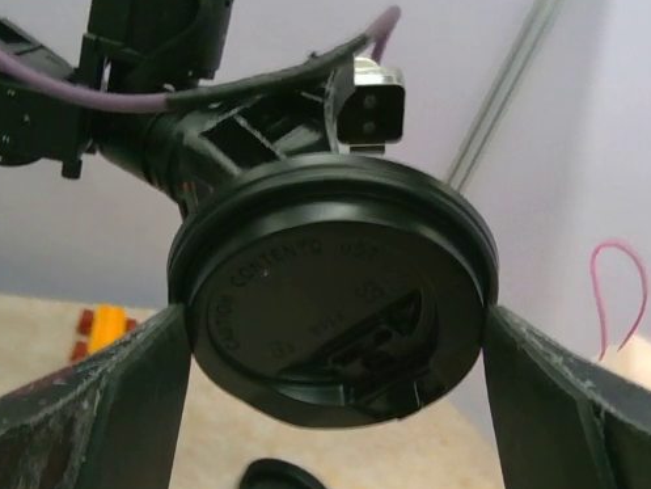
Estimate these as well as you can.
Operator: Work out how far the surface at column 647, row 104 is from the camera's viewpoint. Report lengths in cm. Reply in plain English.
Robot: The distance from the camera to the surface at column 647, row 104 is 72.3 centimeters.
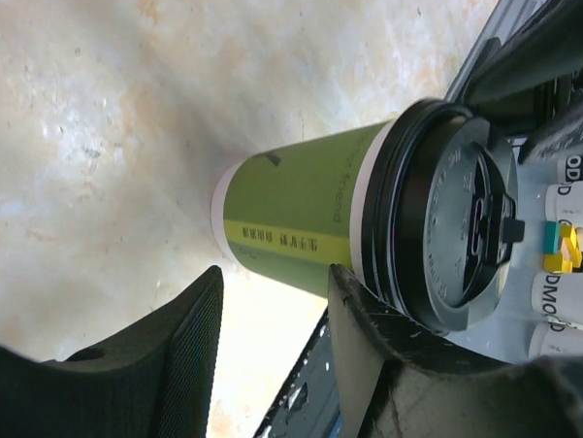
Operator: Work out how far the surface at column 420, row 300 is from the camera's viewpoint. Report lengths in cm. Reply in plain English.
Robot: The distance from the camera to the surface at column 420, row 300 is 13.6 centimeters.
